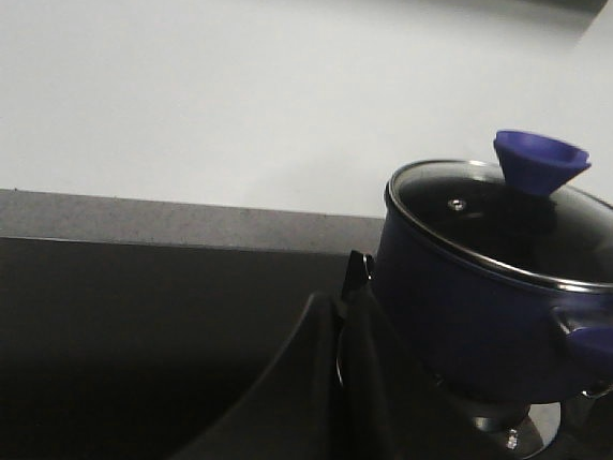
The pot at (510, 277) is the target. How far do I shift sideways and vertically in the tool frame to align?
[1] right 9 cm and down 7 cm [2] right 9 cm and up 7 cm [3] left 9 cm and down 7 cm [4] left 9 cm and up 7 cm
[1] right 9 cm and down 7 cm

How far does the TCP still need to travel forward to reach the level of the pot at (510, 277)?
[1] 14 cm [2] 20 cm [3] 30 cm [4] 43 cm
[1] 14 cm

